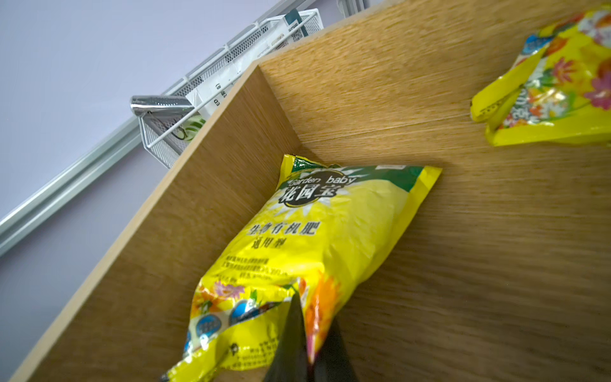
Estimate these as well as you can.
Question: Could you estimate how far the point at (402, 51) is from the camera?
A) 26.1 centimetres
B) 6.6 centimetres
C) 13.1 centimetres
Answer: C

Question: Where along the depth axis is the point at (462, 184), counting from the camera?
A) 11.9 centimetres
B) 5.6 centimetres
Answer: A

Question: am i right that the point at (269, 290) is further from camera than the point at (464, 192)
A) Yes
B) No
Answer: B

Question: How far does the camera sit from the point at (230, 139)?
A) 6.9 centimetres
B) 13.9 centimetres
Answer: B

Question: Q: distance between the point at (269, 290) and the point at (462, 184)?
A) 11.5 centimetres
B) 18.8 centimetres
Answer: A

